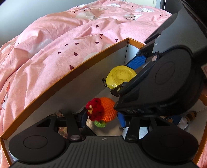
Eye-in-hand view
Q1. What is the direct line distance between point (x=80, y=32) and the crocheted orange toy seen at (x=108, y=111), in m? Round it. Use a full sentence.
A1. The distance separating point (x=80, y=32) and the crocheted orange toy seen at (x=108, y=111) is roughly 0.33 metres.

Q2. The open box seen at (x=64, y=78) vs the tape measure seen at (x=120, y=77): is the first one farther from the camera? Reply YES or NO.
A2. NO

Q3. what is distance of point (x=38, y=100) to the camera
Use m. Round it. Use a full sentence.
A3. In this image, the depth of point (x=38, y=100) is roughly 0.10 metres.

